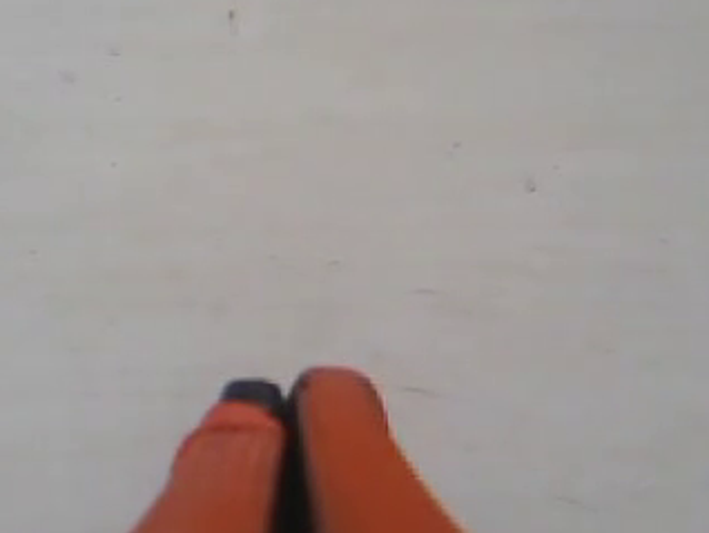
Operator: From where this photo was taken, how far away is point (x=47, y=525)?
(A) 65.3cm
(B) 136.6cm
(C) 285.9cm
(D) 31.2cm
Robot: (D) 31.2cm
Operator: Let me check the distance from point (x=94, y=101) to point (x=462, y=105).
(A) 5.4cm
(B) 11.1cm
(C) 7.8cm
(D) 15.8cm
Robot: (D) 15.8cm
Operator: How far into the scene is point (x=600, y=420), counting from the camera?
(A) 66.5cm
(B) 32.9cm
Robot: (B) 32.9cm
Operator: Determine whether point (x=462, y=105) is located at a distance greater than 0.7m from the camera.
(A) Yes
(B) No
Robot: (B) No
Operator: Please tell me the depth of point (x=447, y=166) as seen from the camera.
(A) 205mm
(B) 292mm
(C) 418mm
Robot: (C) 418mm
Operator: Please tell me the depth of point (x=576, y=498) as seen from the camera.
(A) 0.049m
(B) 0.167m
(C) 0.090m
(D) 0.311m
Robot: (D) 0.311m
